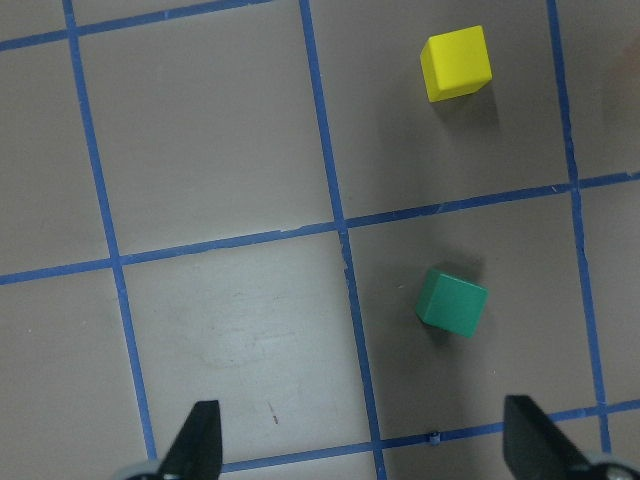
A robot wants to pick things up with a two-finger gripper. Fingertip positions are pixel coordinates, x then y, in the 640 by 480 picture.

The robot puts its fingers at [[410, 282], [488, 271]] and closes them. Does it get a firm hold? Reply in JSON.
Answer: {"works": true}

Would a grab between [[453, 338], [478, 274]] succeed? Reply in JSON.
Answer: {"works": true}

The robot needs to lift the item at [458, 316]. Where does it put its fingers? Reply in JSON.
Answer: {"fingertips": [[406, 285], [488, 313]]}

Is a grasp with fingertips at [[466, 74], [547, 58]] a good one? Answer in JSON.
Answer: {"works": false, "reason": "finger_hits_object"}

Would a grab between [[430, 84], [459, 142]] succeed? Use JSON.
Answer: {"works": false, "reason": "finger_hits_object"}

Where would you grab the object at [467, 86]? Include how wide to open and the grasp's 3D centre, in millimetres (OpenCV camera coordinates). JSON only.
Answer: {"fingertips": [[450, 109], [461, 27]], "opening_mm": 79, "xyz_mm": [129, -168, 449]}

